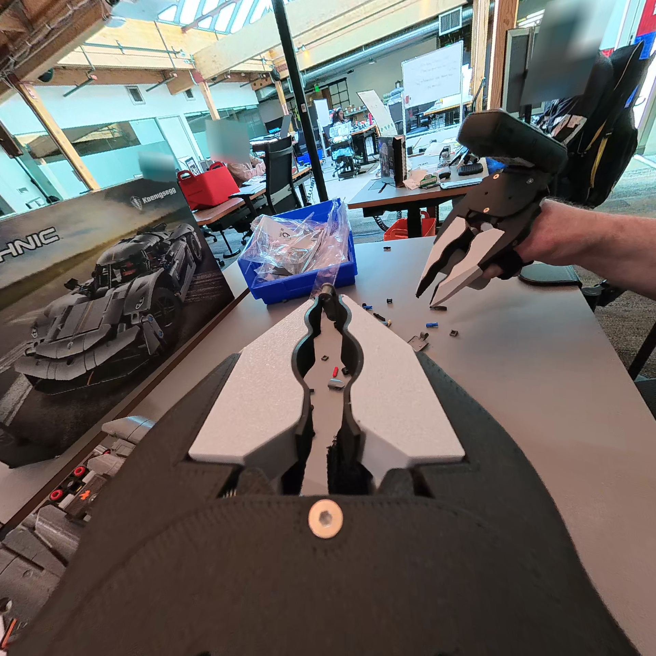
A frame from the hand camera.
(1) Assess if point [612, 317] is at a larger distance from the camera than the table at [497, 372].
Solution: yes
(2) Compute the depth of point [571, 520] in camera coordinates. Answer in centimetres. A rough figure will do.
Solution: approx. 19 cm
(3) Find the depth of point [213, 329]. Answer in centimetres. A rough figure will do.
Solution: approx. 53 cm
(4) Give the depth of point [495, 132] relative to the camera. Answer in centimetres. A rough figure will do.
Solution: approx. 23 cm
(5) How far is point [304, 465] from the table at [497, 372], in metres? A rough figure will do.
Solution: approx. 0.23 m
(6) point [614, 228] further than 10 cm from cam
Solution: yes
